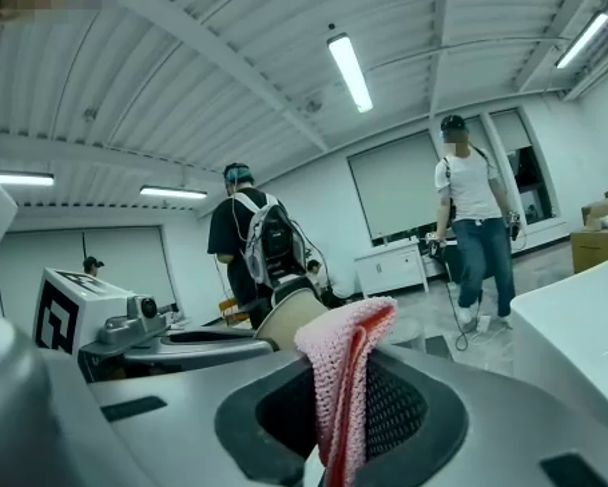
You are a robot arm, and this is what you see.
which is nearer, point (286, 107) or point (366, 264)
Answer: Out of point (286, 107) and point (366, 264), closest to the camera is point (286, 107).
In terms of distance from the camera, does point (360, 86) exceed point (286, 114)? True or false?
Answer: False.
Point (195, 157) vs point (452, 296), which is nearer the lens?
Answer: Comparing how far point (195, 157) and point (452, 296) are from the camera, the nearer is point (452, 296).
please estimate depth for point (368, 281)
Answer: The estimated depth of point (368, 281) from the camera is 2.99 m.
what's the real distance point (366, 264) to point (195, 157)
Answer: Measured point to point, point (366, 264) and point (195, 157) are 3.17 m apart.
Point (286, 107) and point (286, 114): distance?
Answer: The distance of point (286, 107) from point (286, 114) is about 0.10 m.
